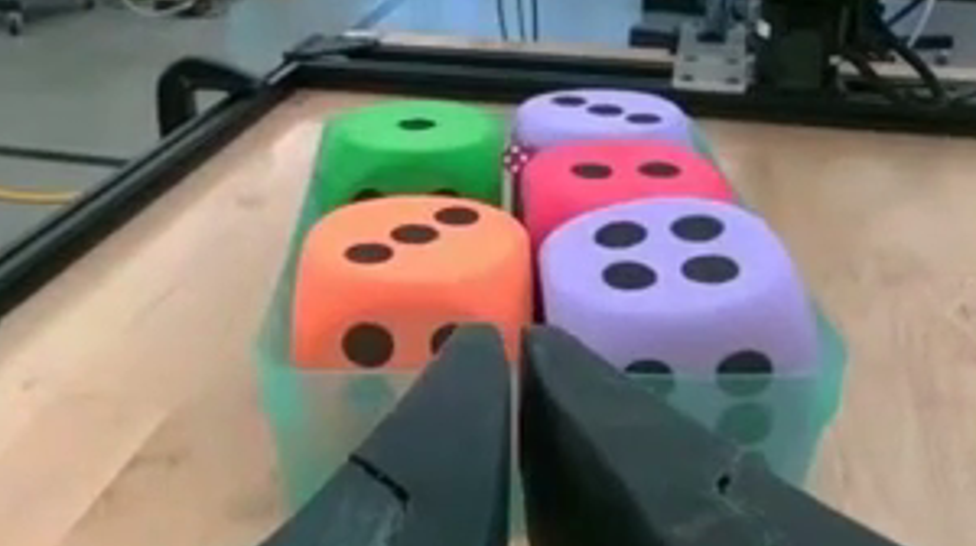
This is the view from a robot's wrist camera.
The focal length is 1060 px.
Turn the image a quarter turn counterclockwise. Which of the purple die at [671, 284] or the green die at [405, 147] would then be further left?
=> the green die
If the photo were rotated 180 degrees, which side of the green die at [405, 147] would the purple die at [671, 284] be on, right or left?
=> left
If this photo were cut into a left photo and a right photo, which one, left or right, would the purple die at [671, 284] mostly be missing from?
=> left
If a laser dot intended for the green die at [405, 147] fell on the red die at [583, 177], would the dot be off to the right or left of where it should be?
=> right
